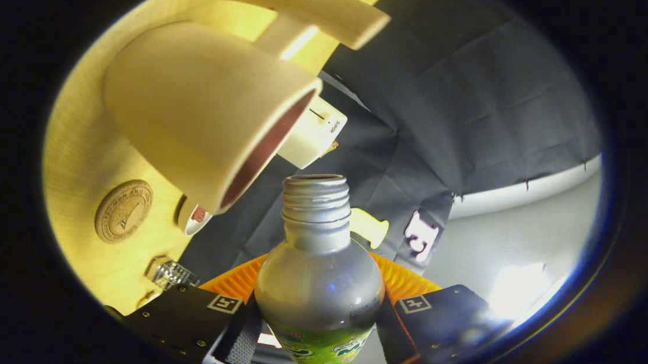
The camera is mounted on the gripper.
The distance separating the white box at (x=317, y=129) and the spot at (x=392, y=117) is roughly 81cm.
The distance separating the spot at (x=429, y=175) and the bottle at (x=317, y=276) is roughly 131cm.
The distance separating the spot at (x=345, y=103) and the spot at (x=315, y=260) is roughly 97cm.
The distance separating the spot at (x=325, y=221) and the spot at (x=299, y=254) is roughly 2cm.
The depth of the spot at (x=429, y=175) is 116cm.
Of the bottle at (x=317, y=276) and the white box at (x=317, y=129), the camera is closer to the bottle.
